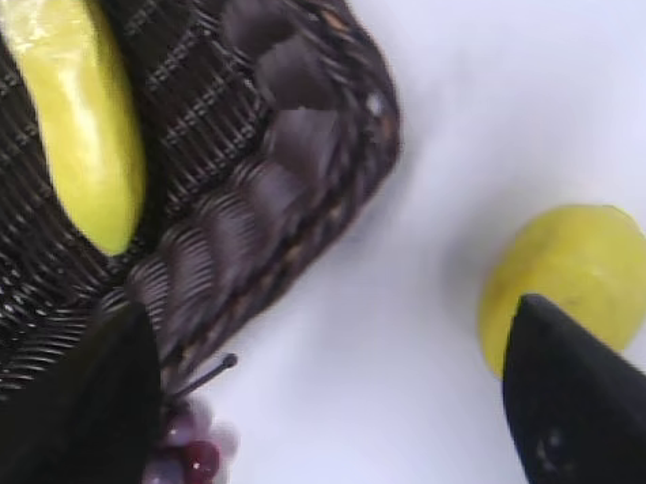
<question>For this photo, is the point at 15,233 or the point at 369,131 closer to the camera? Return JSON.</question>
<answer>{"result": "point at 369,131"}</answer>
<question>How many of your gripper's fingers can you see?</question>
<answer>Two.</answer>
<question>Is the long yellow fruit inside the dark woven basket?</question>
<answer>Yes, the long yellow fruit is lying in the basket.</answer>
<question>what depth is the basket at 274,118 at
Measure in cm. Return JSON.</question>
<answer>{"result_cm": 25.7}</answer>
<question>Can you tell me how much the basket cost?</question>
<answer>I can't tell from the photo.</answer>
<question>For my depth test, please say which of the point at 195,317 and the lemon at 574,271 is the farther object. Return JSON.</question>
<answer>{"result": "lemon at 574,271"}</answer>
